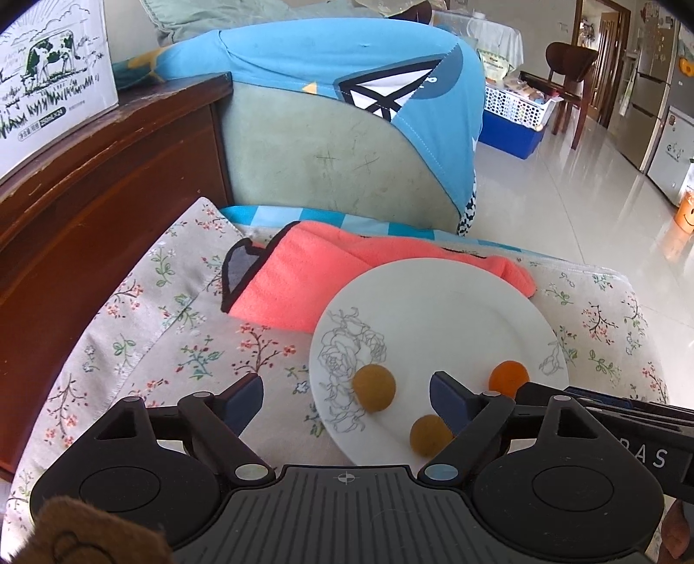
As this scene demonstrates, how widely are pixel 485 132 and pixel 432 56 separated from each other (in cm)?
152.3

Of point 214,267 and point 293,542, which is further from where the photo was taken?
point 214,267

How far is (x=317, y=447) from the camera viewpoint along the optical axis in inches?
7.76

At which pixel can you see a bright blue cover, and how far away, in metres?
[303, 54], 0.270 metres

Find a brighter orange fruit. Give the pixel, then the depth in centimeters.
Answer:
(509, 378), 20.1 centimeters

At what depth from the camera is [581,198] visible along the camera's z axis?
118.8cm

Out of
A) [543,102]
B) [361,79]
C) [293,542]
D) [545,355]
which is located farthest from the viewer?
[543,102]

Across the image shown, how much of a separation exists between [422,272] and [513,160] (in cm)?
151.9

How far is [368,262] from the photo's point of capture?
11.47 inches

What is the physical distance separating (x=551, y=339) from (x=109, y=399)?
37.7cm

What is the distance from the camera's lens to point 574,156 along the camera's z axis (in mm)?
1626

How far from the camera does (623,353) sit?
0.246 meters

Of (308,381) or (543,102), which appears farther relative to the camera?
(543,102)

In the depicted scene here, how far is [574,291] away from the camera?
306mm

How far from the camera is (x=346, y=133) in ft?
1.079

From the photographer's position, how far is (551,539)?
3.5 centimetres

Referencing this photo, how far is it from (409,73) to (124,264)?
13.30 inches

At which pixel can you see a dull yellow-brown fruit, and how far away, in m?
(374, 387), 0.200 m

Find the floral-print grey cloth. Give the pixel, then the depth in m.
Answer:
(174, 330), 0.264 m

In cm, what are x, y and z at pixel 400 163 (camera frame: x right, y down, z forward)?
(5.9, -15.2, 33.6)

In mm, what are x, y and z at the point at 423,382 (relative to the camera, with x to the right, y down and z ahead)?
(55, 60, 226)
